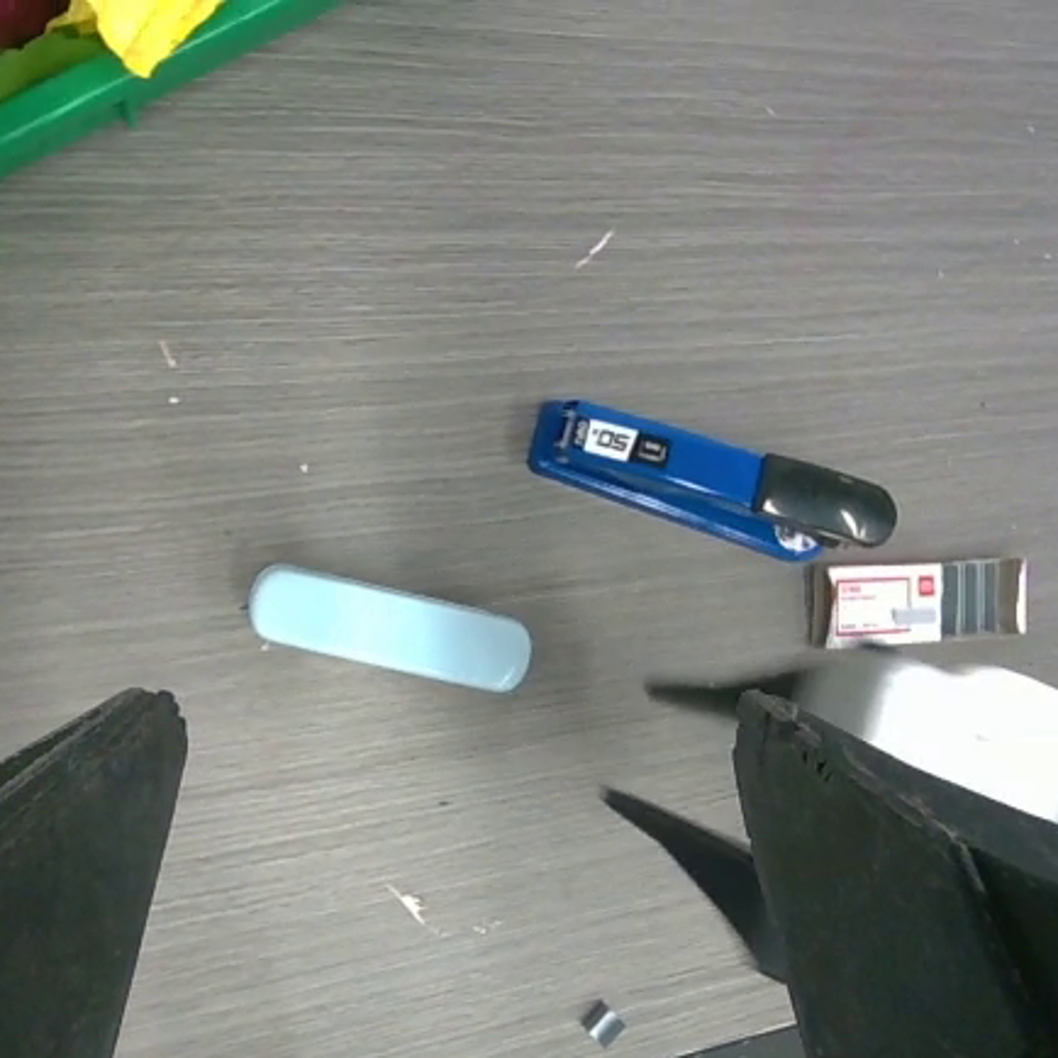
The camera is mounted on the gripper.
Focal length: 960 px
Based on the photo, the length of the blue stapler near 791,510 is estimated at 15.2 centimeters.
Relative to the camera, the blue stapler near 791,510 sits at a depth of 38.6 centimeters.
